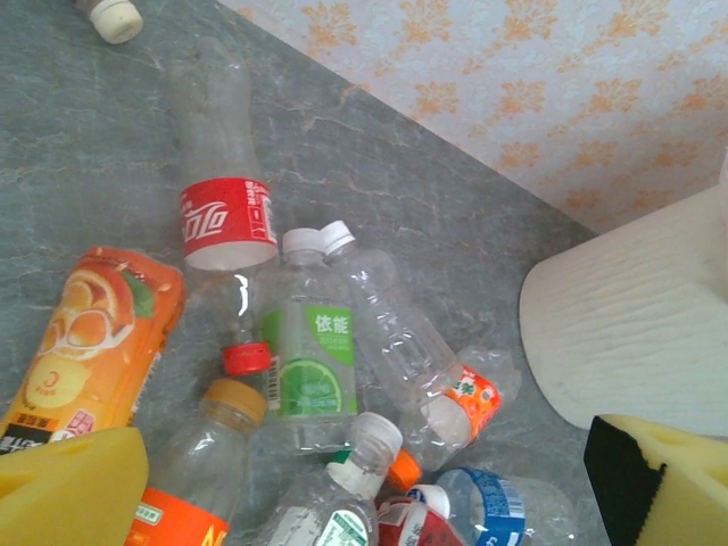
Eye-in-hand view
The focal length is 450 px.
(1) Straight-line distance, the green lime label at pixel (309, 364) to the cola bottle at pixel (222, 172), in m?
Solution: 0.139
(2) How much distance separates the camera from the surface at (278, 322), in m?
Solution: 0.303
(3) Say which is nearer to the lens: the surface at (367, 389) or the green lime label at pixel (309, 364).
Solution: green lime label at pixel (309, 364)
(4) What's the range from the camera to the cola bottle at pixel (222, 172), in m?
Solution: 0.295
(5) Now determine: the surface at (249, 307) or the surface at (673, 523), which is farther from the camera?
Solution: surface at (249, 307)
